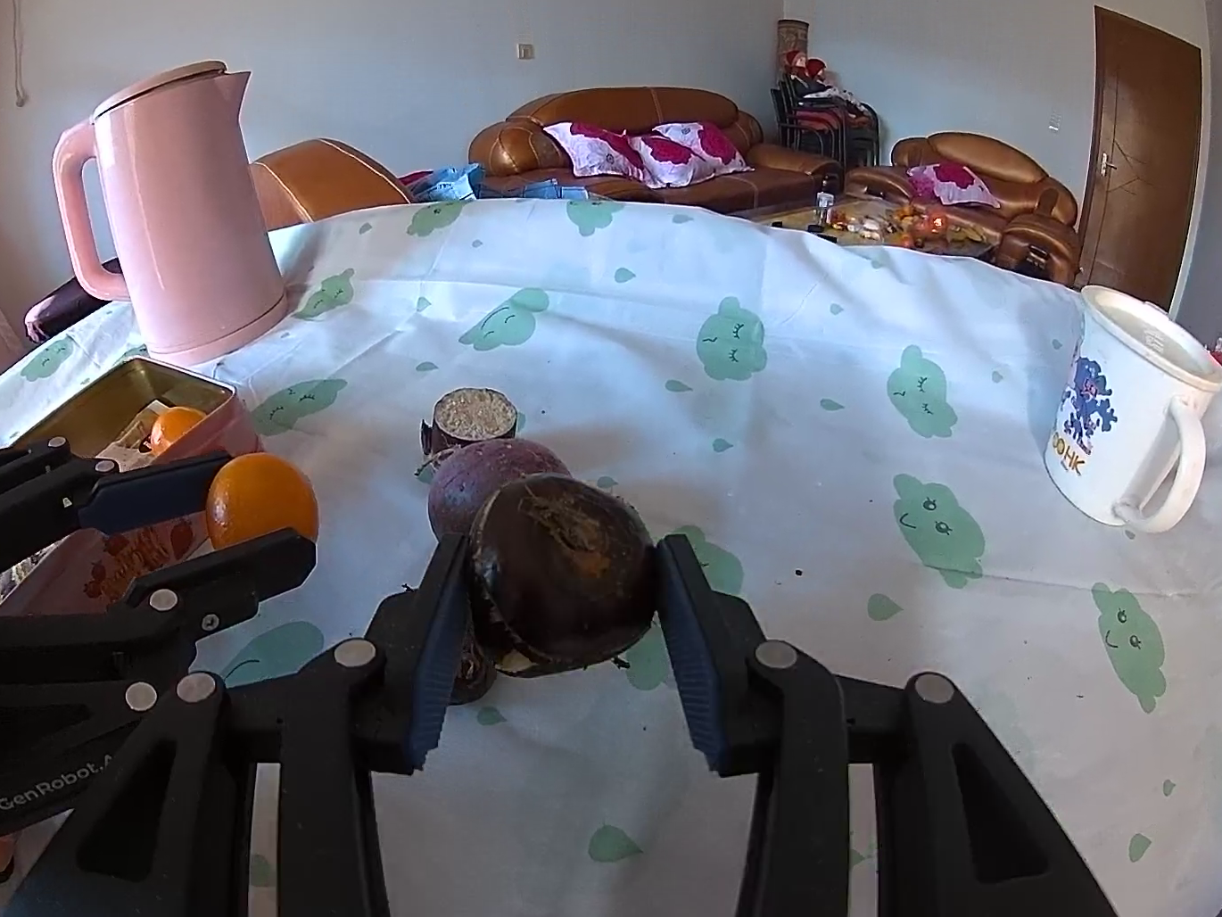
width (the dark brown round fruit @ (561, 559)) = 0.038 m
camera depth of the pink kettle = 0.341 m
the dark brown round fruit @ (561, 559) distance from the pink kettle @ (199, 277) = 0.384 m
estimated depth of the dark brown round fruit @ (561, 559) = 0.103 m
